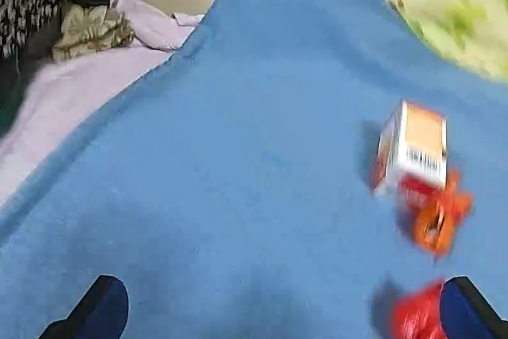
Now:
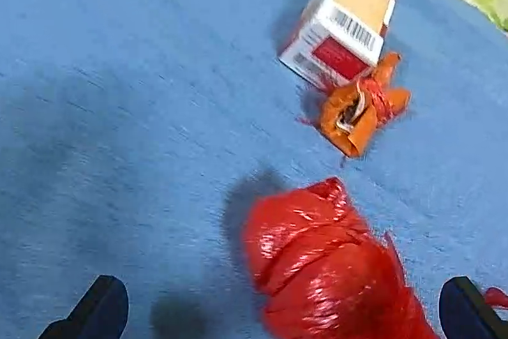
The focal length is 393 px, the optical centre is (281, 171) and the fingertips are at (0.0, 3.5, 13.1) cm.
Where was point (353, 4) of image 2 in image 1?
[418, 137]
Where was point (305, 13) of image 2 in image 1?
[381, 151]
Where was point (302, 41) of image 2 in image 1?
[388, 178]
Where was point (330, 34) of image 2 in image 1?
[409, 169]
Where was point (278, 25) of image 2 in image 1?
[363, 164]
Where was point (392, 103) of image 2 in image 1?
[462, 206]
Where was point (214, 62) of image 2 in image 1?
[329, 208]
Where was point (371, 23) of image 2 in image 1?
[434, 149]
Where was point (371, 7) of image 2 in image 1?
[431, 135]
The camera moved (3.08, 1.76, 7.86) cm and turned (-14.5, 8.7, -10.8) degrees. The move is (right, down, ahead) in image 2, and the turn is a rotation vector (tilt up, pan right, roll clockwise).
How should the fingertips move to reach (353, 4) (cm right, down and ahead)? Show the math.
Same point in image 1: (418, 137)
Lens distortion: too large to triangulate
Estimated depth ≈ 23.0 cm
Right of the camera ≈ 4.6 cm
Down from the camera ≈ -10.6 cm
From the fingertips = (right, down, depth) − fingertips = (4.6, -10.6, 23.0) − (0.0, 3.5, 13.1) = (4.6, -14.1, 9.9) cm
Between the fingers? no
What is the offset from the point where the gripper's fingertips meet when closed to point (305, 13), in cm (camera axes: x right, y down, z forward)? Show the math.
Same point in image 1: (381, 151)
Lens distortion: too large to triangulate
Estimated depth ≈ 26.2 cm
Right of the camera ≈ 1.7 cm
Down from the camera ≈ -11.2 cm
From the fingertips = (right, down, depth) − fingertips = (1.7, -11.2, 26.2) − (0.0, 3.5, 13.1) = (1.7, -14.7, 13.1) cm
Between the fingers? no
